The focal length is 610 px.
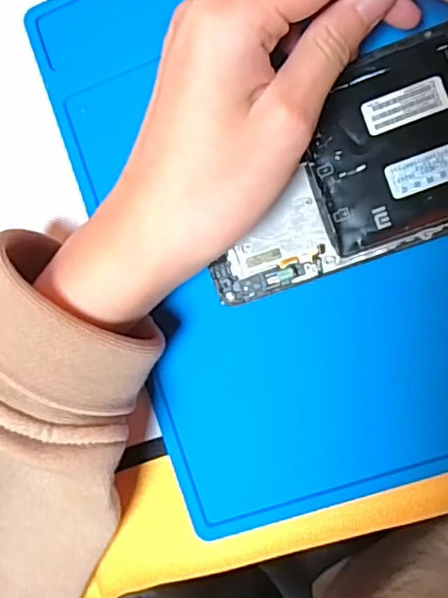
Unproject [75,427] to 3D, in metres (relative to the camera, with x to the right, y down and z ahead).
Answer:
(-0.047, 0.040, 0.205)

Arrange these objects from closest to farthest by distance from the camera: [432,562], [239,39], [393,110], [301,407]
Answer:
[239,39]
[393,110]
[301,407]
[432,562]

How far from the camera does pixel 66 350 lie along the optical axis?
0.645 ft

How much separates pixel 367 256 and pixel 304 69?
0.074 meters

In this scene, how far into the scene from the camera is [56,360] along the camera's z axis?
0.646 ft

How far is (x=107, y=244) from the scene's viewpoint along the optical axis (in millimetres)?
199

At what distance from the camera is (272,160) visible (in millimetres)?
188

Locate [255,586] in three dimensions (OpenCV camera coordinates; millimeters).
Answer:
(29, 248, 570)

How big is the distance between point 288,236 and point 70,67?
11.7cm

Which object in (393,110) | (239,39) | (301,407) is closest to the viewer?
(239,39)

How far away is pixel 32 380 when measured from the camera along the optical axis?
19.8cm

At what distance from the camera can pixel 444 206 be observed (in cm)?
21.8

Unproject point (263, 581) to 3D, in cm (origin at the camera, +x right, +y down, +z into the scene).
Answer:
(3.7, 24.7, 57.6)

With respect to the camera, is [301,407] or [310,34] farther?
[301,407]

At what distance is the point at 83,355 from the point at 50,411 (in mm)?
21

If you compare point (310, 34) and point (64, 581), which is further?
point (64, 581)

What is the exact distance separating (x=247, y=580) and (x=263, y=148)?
47.9 cm

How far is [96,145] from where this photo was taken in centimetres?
25.1

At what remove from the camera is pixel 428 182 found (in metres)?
0.218

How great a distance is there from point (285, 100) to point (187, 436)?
0.138 meters

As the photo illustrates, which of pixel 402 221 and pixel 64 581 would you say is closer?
pixel 402 221

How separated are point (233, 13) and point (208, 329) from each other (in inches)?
4.78

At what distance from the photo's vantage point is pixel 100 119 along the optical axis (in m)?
0.251
